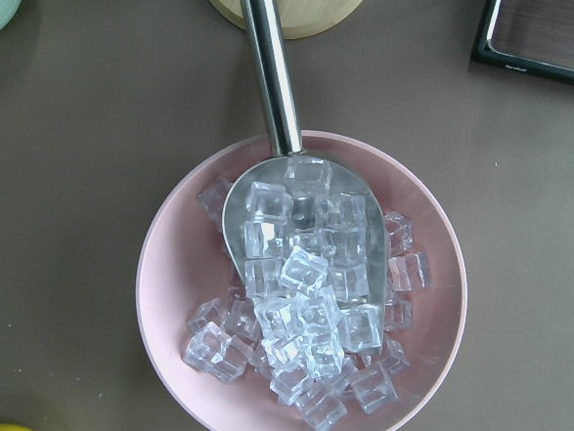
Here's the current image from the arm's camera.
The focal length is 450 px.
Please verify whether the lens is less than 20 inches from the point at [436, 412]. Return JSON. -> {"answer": true}
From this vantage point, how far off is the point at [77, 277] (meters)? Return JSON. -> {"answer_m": 0.384}
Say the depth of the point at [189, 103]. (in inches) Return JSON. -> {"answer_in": 14.6}
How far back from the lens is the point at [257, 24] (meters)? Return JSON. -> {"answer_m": 0.237}
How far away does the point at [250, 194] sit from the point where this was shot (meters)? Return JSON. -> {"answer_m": 0.279}
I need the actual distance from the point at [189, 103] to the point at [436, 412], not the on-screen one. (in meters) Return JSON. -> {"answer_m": 0.323}
